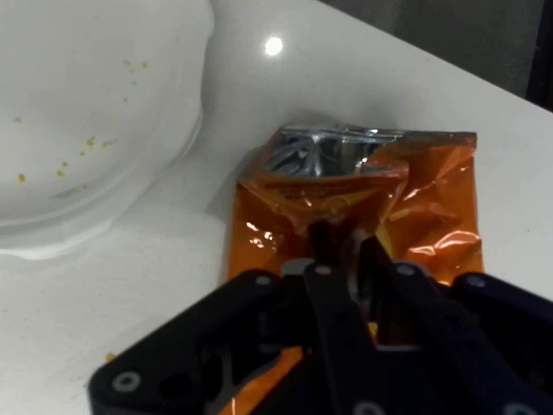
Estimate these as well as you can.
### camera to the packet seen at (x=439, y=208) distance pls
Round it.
About 0.17 metres.

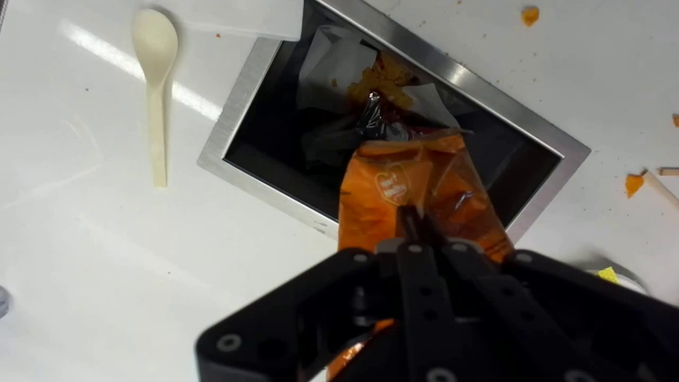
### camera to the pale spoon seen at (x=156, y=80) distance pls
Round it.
About 0.32 metres.

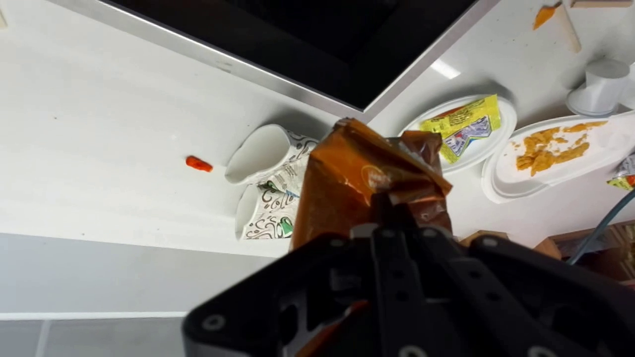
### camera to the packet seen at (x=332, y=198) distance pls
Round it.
About 0.17 metres.

